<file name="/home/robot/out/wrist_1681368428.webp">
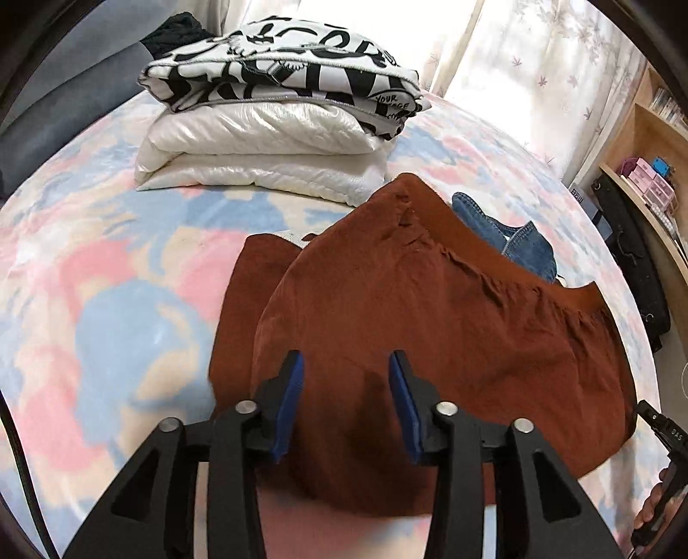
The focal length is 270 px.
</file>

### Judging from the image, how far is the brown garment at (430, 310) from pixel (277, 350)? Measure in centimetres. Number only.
10.8

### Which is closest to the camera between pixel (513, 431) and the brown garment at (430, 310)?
pixel (513, 431)

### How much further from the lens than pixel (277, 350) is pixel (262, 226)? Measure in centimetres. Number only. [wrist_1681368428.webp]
9.2

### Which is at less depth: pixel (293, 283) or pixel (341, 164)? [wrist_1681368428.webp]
pixel (293, 283)

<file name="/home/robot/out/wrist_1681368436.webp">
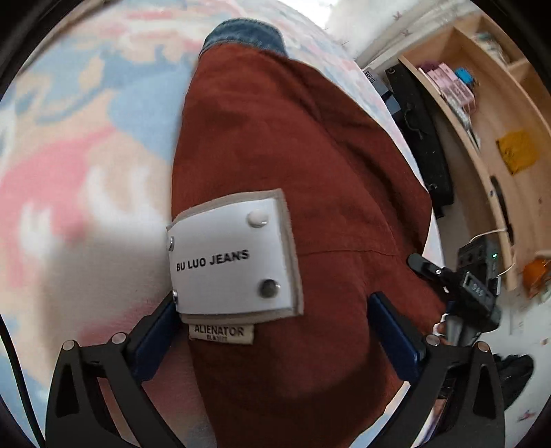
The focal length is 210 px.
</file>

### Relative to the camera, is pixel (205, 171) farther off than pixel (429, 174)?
nope

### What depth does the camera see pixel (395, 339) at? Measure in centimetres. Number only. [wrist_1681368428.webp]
15.9

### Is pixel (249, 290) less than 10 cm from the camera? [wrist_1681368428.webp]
nope

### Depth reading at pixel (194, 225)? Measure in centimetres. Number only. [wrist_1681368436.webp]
7.6

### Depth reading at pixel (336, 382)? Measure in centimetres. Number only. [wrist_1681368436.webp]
7.3

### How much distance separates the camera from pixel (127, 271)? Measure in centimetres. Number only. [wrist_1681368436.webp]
7.3

